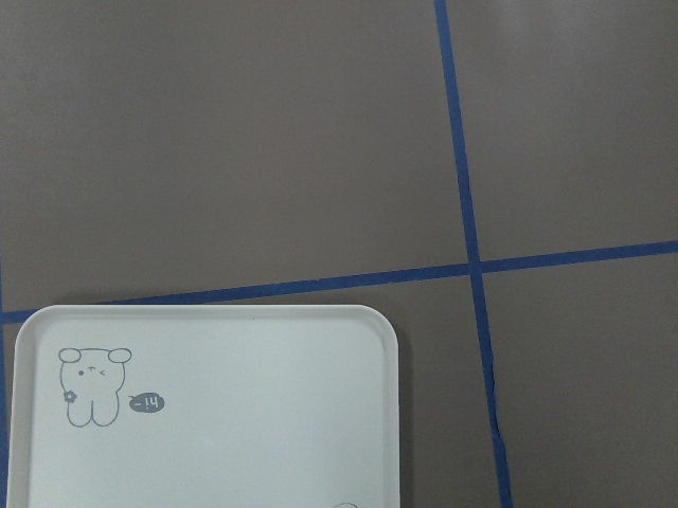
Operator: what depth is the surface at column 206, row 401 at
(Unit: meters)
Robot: Depth: 0.402 meters.
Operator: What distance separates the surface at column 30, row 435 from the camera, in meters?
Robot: About 0.397 meters.
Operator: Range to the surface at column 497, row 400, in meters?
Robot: It's about 0.403 meters away.
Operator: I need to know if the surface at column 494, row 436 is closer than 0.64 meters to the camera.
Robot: yes
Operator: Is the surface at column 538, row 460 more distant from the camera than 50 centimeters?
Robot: no
